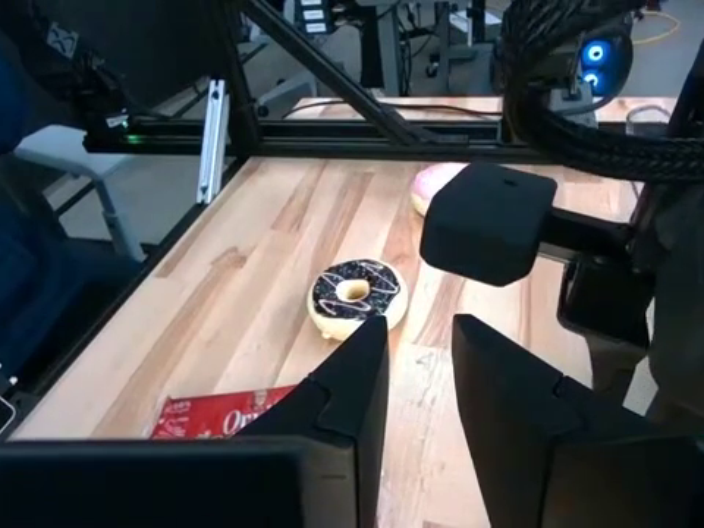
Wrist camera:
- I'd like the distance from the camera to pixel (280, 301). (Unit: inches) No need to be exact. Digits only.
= 17
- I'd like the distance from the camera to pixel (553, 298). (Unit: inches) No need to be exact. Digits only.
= 15
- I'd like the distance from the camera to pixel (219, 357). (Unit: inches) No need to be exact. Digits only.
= 16
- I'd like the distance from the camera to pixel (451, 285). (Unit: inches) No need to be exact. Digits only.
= 17
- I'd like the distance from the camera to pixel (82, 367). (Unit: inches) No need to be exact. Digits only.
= 16
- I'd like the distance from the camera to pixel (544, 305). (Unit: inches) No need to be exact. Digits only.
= 15
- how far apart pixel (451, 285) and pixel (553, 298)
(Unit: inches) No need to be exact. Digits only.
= 3
